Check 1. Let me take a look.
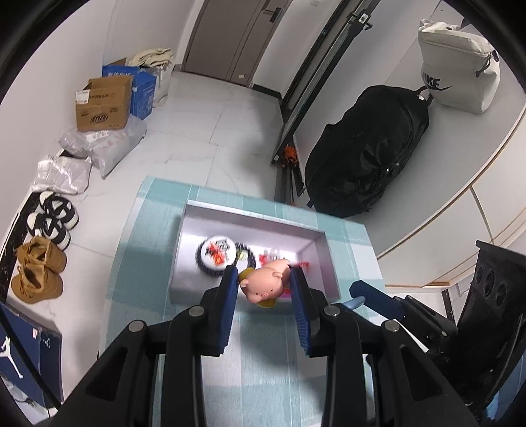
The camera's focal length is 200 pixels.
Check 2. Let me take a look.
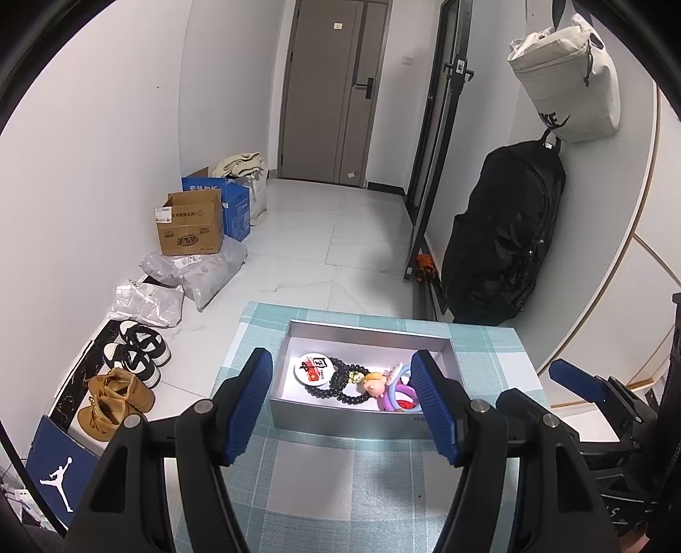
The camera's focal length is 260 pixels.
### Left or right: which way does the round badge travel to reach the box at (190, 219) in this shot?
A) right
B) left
B) left

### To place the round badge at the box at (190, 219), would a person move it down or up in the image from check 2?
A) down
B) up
B) up

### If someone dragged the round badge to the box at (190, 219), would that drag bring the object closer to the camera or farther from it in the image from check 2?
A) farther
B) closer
A) farther

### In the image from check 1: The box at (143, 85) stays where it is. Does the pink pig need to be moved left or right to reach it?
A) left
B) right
A) left

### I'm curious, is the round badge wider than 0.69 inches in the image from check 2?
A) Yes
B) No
A) Yes

